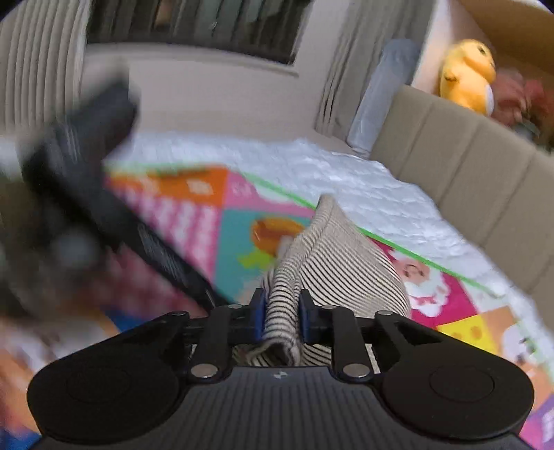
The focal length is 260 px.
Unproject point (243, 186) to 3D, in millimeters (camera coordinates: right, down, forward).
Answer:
(-59, -81, 420)

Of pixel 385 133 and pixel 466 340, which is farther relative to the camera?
pixel 385 133

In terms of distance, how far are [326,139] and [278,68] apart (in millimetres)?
516

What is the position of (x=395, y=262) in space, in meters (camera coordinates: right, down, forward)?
(0.170, 0.041, 0.351)

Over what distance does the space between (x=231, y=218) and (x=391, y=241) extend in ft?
0.875

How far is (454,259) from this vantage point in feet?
1.413

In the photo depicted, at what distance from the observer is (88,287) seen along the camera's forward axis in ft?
0.645

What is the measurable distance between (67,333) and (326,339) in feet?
0.697

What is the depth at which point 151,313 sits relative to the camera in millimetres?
205

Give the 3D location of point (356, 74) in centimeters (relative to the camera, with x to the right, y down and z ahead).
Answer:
(46.4, -96.9, 129.8)

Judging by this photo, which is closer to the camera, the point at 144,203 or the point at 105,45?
the point at 144,203

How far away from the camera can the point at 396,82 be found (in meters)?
1.178

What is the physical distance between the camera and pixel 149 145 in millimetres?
506

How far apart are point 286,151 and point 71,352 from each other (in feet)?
2.023

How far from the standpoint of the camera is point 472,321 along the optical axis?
0.275 m

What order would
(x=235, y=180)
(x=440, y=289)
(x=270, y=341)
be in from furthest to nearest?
1. (x=235, y=180)
2. (x=440, y=289)
3. (x=270, y=341)

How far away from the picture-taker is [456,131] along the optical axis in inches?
21.82

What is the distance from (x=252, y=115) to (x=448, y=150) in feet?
3.707

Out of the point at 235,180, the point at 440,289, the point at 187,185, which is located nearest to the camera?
the point at 440,289

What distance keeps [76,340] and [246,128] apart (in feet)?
4.807

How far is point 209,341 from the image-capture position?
0.070 metres

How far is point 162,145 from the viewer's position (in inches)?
20.39

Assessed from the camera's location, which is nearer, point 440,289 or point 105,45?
point 440,289
